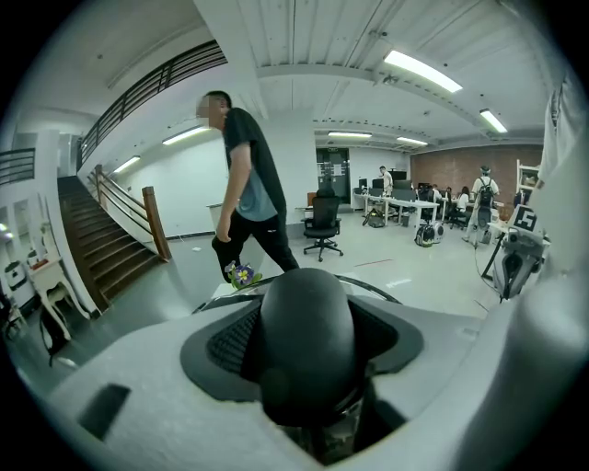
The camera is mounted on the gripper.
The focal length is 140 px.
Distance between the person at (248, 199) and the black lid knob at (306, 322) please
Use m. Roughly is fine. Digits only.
0.8
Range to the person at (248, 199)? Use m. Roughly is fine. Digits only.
0.8
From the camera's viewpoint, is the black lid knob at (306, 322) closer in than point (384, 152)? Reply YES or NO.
YES
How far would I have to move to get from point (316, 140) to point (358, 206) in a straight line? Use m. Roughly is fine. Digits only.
3.2
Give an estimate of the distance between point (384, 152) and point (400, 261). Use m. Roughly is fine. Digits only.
5.4
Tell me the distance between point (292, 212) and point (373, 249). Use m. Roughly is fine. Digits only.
1.9
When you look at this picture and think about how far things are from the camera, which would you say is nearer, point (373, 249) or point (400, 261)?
point (400, 261)
